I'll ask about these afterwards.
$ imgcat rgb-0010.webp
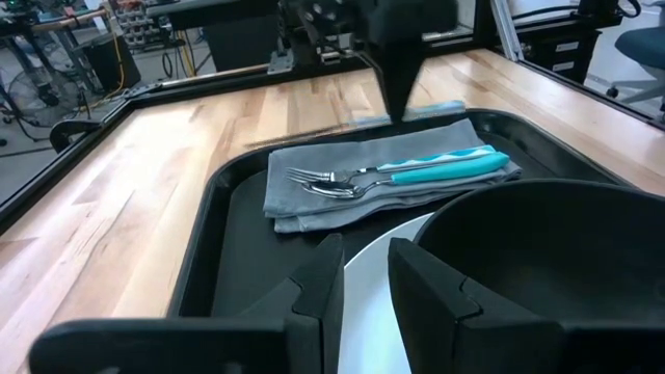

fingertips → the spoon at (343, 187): 211 mm
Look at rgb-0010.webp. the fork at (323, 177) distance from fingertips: 229 mm
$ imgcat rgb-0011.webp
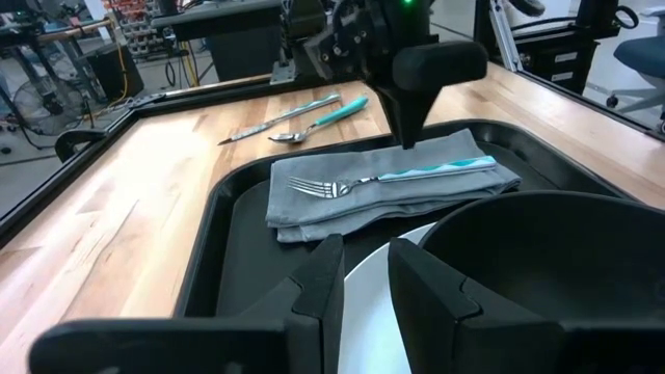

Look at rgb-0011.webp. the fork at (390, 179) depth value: 338 mm
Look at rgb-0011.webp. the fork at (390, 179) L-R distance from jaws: right: 44 mm
